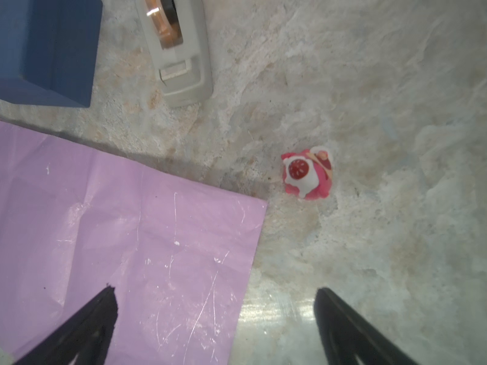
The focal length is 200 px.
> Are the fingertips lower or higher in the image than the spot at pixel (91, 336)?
higher
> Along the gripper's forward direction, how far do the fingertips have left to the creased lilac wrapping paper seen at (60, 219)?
0.149 m
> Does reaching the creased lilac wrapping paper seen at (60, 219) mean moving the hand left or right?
left
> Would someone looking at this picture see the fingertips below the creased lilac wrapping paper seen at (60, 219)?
yes
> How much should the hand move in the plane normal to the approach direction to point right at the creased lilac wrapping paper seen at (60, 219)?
0.203 m left, 0.068 m down
